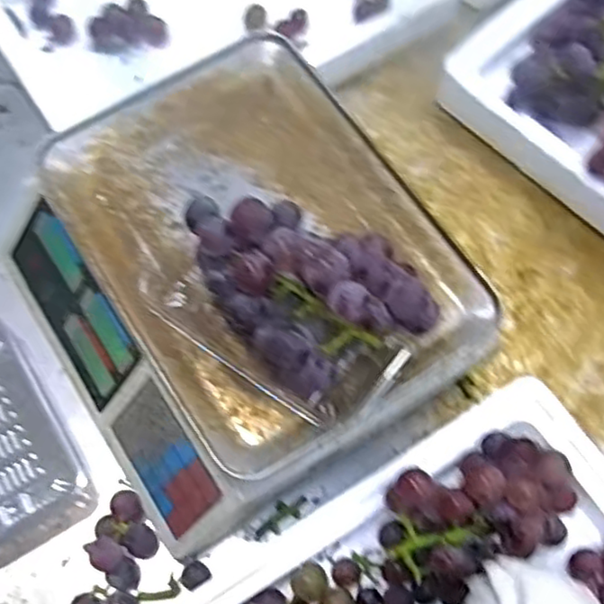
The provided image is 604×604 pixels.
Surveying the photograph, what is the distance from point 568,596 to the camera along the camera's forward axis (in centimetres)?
39.6

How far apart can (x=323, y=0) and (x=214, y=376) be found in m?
0.50

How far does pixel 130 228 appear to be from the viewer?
1.728 feet

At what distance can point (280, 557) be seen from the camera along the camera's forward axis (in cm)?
48.3

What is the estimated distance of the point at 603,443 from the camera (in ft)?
1.91

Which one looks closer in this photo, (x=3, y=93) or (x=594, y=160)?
(x=594, y=160)

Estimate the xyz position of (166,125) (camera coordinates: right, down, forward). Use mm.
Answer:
(-116, -144, 575)

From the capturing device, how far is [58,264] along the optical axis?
0.56m

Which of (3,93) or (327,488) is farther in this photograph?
(3,93)

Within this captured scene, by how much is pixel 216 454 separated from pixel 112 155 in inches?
10.70

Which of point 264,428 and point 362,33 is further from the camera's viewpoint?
point 362,33

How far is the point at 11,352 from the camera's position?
0.57 m

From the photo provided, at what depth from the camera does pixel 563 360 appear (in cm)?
61.7

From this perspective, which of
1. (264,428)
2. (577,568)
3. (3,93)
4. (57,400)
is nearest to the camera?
(264,428)

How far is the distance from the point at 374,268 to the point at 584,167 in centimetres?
34.3

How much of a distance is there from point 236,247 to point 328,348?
0.09m

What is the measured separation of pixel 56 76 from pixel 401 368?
0.51 m

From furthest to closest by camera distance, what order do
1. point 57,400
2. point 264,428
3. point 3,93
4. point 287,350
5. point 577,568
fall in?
point 3,93, point 57,400, point 577,568, point 264,428, point 287,350

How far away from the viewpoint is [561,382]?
1.992 feet

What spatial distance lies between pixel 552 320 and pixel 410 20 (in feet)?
1.20

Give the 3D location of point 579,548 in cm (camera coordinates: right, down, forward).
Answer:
(21.7, 19.6, 51.3)

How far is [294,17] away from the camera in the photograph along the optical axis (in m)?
0.75

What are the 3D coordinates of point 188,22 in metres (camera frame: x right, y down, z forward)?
(-0.123, -0.291, 0.743)
